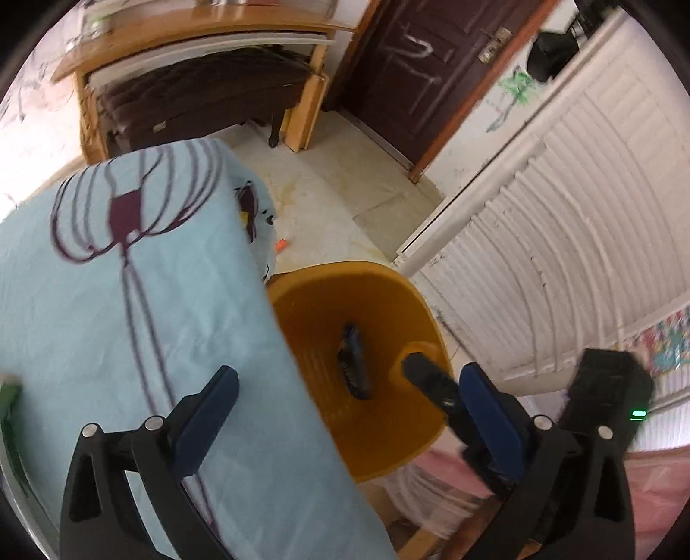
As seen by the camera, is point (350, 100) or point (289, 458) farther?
point (350, 100)

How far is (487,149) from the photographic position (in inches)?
42.54

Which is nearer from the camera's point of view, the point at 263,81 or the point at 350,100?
the point at 263,81

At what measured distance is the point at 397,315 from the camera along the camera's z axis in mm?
347

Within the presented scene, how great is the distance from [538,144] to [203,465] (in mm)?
485

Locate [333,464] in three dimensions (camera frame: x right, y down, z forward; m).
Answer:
(-0.007, 0.087, 0.114)

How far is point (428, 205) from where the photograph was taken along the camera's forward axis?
1449 millimetres

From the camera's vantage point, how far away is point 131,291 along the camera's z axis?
0.11 metres

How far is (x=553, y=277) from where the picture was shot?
300 millimetres

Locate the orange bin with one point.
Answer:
(302, 310)

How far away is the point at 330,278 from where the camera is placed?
0.29 meters

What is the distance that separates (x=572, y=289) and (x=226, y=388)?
41.4 cm

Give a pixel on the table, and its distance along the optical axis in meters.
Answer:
[130,323], 0.103 meters

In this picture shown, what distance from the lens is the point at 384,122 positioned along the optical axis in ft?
4.67

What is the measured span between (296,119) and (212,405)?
136.9 centimetres

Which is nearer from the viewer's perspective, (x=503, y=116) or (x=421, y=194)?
(x=503, y=116)

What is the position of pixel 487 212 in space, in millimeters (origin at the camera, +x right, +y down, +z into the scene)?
(228, -131, 370)

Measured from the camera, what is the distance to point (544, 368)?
301mm

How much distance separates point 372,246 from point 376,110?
997 mm

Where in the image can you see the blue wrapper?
(355,364)
